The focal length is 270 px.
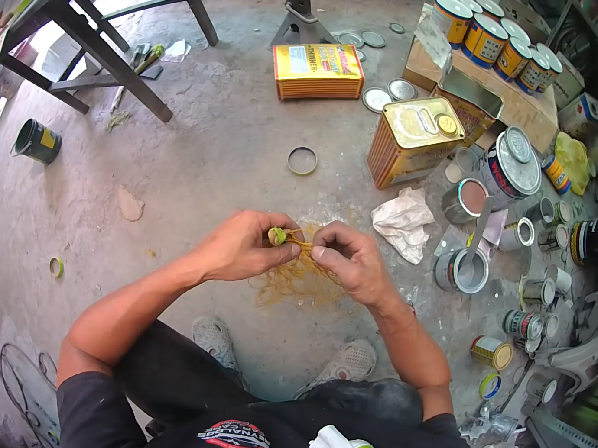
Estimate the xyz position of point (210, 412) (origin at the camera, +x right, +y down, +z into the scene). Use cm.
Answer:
(-13.4, 31.4, 33.9)

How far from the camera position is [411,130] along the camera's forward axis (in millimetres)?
468

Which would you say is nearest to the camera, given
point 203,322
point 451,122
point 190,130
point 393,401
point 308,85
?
point 393,401

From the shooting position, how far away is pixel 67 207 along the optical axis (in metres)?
0.786

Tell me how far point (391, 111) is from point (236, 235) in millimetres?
402

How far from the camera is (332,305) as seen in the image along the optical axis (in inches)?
25.84

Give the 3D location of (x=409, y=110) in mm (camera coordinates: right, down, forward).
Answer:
(233, -229, 477)

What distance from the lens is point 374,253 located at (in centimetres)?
30.8

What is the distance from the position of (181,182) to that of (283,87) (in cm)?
41.8

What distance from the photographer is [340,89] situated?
699 mm

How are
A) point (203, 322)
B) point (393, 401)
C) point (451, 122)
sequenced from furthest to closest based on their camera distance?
point (203, 322) → point (451, 122) → point (393, 401)

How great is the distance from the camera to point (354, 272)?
29.2 cm

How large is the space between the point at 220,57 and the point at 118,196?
2.101ft

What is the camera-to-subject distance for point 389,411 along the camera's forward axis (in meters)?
0.239

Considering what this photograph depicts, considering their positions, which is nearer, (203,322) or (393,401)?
(393,401)

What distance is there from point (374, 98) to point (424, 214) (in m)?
0.403

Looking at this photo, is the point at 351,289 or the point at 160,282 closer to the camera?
the point at 160,282

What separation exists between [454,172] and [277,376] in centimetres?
75.7

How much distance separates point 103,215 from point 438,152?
1.029 metres

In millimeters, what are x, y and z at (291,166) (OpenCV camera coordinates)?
(-19, -159, 727)

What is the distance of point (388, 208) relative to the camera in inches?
24.79

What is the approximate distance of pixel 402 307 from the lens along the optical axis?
0.317m
